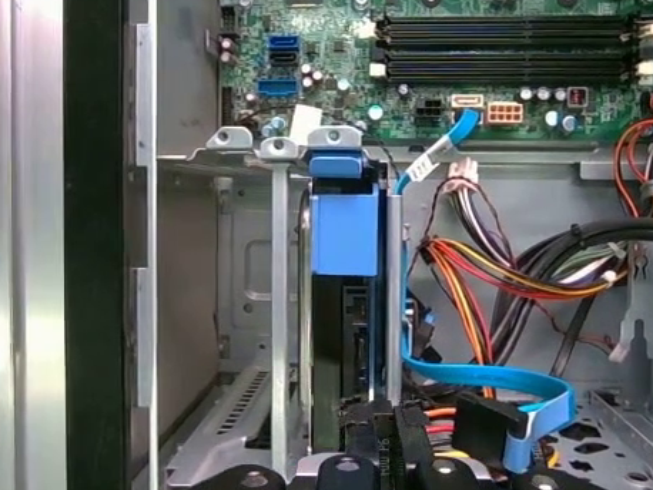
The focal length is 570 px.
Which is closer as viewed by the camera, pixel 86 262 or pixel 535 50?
pixel 86 262

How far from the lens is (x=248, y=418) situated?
25.8 cm

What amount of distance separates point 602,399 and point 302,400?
0.22 m

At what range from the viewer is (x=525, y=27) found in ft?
0.98

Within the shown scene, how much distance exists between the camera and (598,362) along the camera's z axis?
0.33 metres

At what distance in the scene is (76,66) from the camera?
0.558 ft

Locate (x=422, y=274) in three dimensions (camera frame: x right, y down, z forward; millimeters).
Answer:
(57, 17, 335)

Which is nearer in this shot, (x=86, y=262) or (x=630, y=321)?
(x=86, y=262)

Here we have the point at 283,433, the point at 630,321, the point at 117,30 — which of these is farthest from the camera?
the point at 630,321

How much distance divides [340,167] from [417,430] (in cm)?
8.1

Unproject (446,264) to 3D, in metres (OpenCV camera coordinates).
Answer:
(0.061, 0.009, 0.283)

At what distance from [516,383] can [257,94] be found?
207mm

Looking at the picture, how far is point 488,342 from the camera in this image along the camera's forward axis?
0.27 m

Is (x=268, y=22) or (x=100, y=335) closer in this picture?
(x=100, y=335)

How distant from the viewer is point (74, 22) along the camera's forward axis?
169 mm

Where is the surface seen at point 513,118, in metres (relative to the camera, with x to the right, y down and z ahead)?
(0.103, -0.069, 0.305)

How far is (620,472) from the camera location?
0.25m

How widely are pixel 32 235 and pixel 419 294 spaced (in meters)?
0.25

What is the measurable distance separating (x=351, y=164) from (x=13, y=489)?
34.1 cm

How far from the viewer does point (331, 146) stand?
7.03 inches

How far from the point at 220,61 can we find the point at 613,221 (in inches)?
8.93

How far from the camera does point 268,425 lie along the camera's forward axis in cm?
25.4

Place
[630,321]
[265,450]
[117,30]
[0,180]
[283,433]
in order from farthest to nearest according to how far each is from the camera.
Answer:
[0,180]
[630,321]
[265,450]
[283,433]
[117,30]
